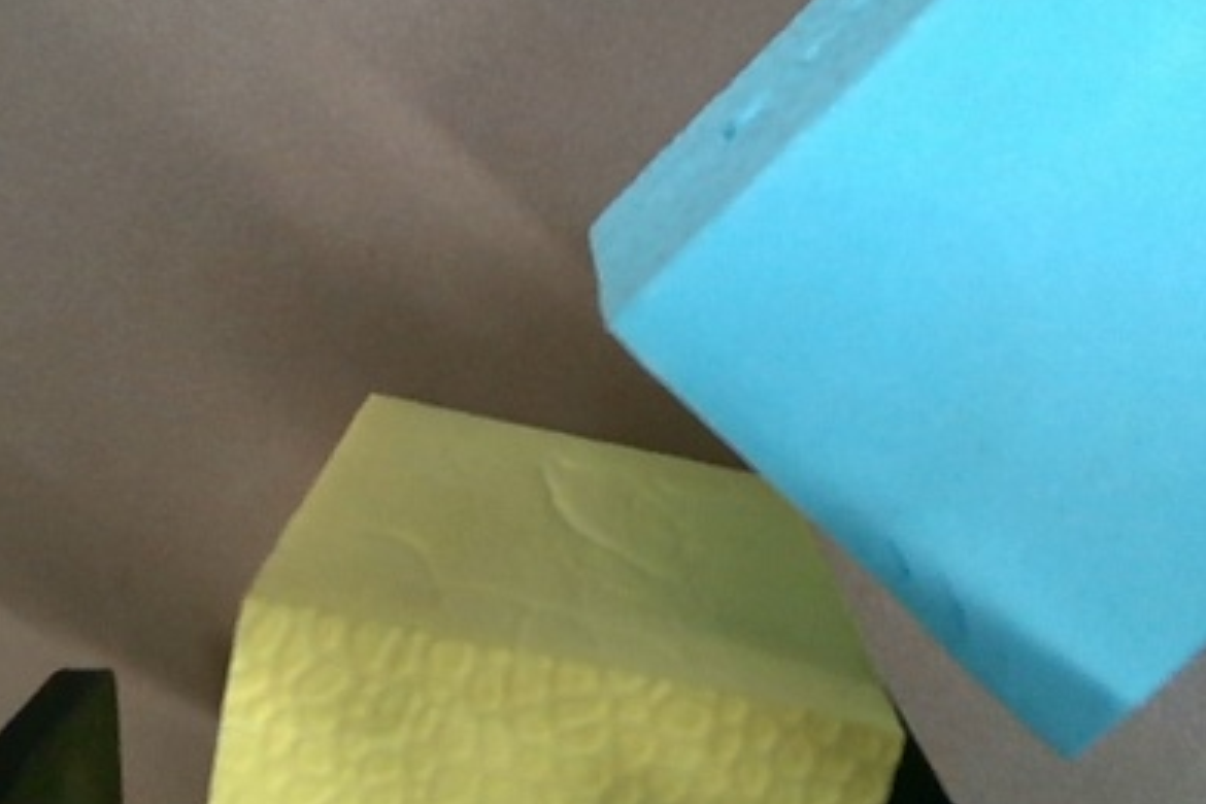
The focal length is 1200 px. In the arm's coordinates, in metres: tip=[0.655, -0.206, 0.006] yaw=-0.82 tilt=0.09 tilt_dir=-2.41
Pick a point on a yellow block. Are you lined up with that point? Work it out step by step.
Yellow block: pixel (539, 771)
Going straight down, the gripper lands at: (477, 697)
Offset right in the image ≈ 0.010 m
Offset up in the image ≈ 0.029 m, after correcting for the viewing angle (in raw pixels, the point is below the landing spot)
Image right, in the arm's axes = (cos(yaw), sin(yaw)) = (cos(-0.82), sin(-0.82)) = (0.682, -0.731)
Image up, in the arm's axes = (-sin(yaw), cos(yaw)) = (0.731, 0.682)
Move = offset right · image right + offset up · image up = 0.010 · (0.682, -0.731) + 0.029 · (0.731, 0.682) = (0.028, 0.012) m
Goal = tip + move = (0.655, -0.206) + (0.028, 0.012) = (0.683, -0.194) m
Length of the move = √(0.028² + 0.012²) = 0.030 m
Lined up (within 0.02 m)? 0.030 ≥ 0.02, so no
